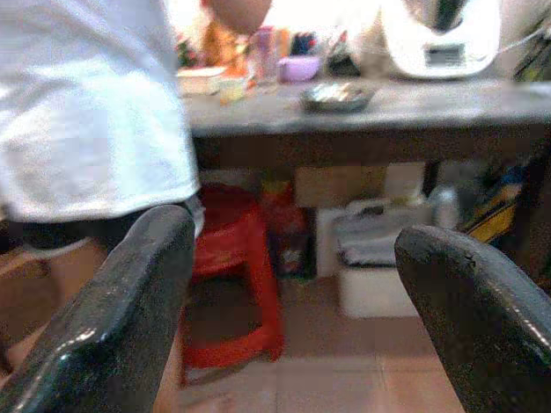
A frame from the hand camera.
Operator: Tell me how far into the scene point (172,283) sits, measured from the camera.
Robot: 0.085 metres
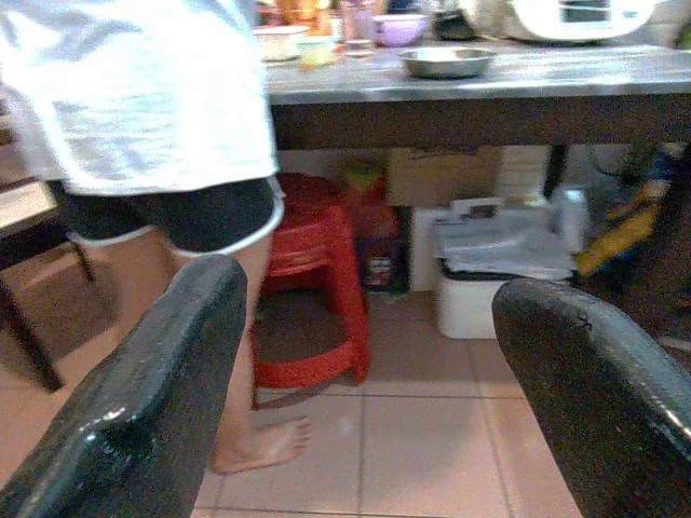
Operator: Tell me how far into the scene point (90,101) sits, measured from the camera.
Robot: 0.477 metres
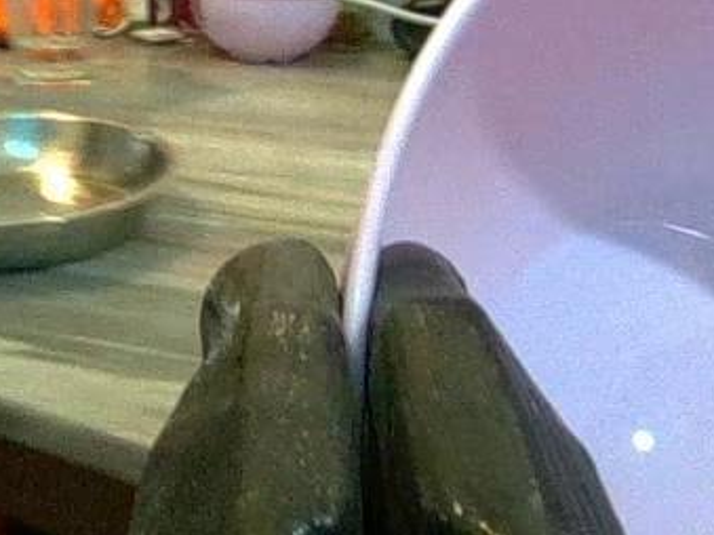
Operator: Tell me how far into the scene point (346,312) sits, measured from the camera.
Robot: 0.079 metres
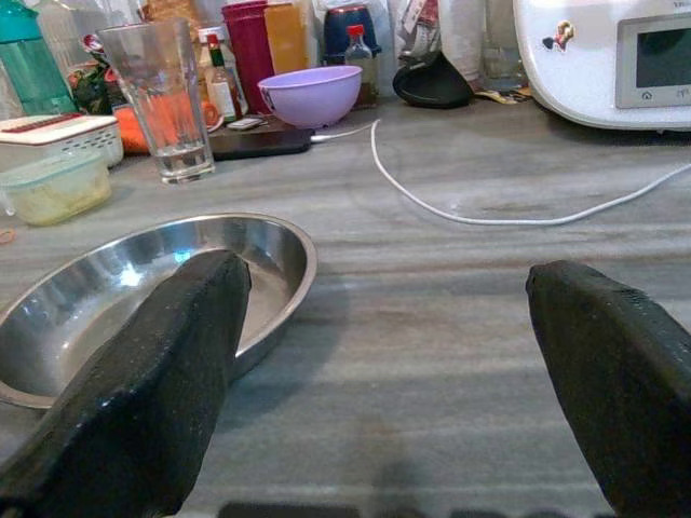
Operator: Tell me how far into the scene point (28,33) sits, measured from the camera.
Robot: 0.661 metres
